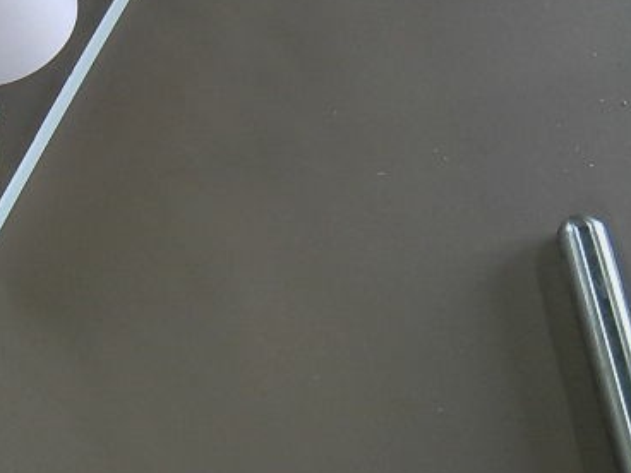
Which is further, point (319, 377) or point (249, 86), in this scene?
point (249, 86)

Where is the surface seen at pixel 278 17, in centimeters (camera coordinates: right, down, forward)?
(-2.1, -12.1, 44.2)

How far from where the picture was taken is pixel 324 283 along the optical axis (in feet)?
1.335

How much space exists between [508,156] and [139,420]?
9.20 inches

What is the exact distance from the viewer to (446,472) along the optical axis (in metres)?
0.387

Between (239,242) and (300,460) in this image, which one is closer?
(300,460)

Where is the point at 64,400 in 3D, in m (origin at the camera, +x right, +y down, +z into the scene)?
(-0.123, 0.081, 0.385)

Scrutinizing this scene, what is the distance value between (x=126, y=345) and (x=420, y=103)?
0.201 m

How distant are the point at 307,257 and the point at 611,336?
0.496ft

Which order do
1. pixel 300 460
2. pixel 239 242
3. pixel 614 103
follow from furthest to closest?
pixel 614 103
pixel 239 242
pixel 300 460

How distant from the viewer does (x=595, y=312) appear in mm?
395

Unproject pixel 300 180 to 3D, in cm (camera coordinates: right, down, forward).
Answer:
(-0.8, -2.9, 42.0)

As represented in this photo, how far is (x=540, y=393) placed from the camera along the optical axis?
399 mm

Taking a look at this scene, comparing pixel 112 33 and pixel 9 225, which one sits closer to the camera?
pixel 9 225

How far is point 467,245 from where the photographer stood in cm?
41.6

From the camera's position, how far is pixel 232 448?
1.261 feet

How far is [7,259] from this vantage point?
1.314 ft

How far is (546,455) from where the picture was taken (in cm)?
39.2

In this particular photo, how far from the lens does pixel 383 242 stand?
414 mm

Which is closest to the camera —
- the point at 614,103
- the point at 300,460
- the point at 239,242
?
the point at 300,460

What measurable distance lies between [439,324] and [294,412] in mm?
85

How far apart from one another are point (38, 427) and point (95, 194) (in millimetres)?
121

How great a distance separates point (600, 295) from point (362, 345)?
11.8 cm
